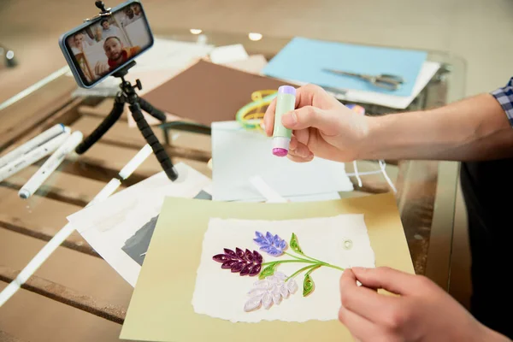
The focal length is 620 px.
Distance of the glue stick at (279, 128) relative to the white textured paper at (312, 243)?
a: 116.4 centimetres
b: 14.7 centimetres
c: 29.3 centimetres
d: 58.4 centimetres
b
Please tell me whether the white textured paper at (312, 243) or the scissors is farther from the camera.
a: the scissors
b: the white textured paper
a
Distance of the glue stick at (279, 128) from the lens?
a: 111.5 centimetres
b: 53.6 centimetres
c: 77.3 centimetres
c
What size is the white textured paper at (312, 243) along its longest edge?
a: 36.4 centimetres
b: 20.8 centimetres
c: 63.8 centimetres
b
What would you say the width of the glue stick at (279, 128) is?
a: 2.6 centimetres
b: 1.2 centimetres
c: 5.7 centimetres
a
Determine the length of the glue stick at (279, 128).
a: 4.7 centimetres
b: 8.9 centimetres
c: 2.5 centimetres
b
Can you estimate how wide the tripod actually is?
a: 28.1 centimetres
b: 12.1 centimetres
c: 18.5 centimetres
b
